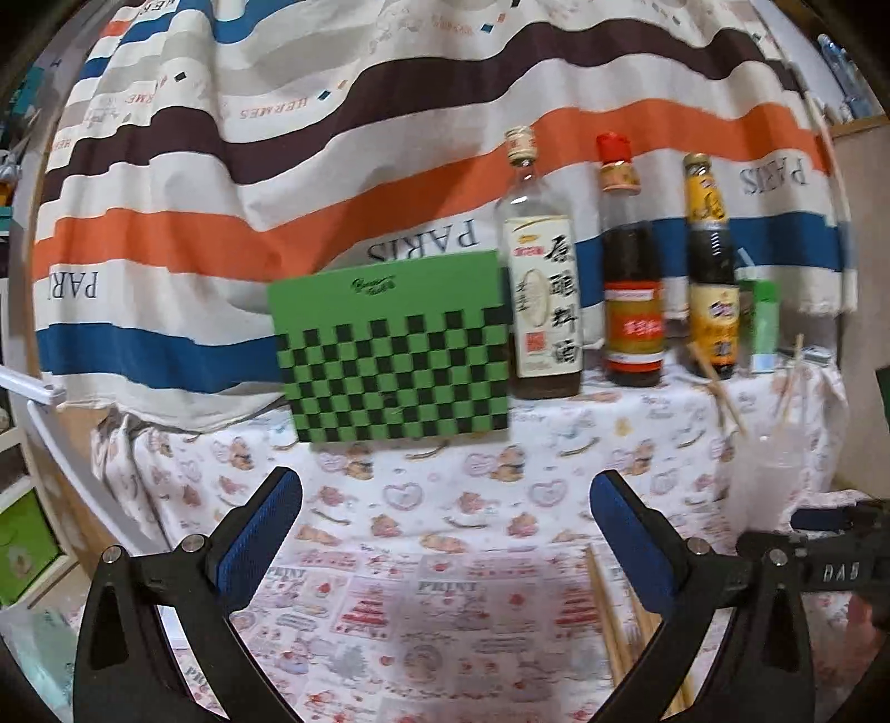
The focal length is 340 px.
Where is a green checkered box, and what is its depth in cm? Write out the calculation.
Position in the image: (396, 350)
Edges: (382, 264), (403, 437)
Apparent span = √((403 - 382)² + (437 - 264)²) = 174 px
Physical span ≈ 13.0 cm
Depth = focal length × physical span / apparent span = 340 × 13.0 / 174 = 25.4 cm
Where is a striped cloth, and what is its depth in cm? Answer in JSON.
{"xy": [233, 147], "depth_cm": 27.5}
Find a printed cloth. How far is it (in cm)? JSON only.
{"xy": [372, 626], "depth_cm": 22.1}
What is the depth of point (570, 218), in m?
0.293
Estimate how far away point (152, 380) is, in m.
0.271
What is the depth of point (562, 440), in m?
0.280
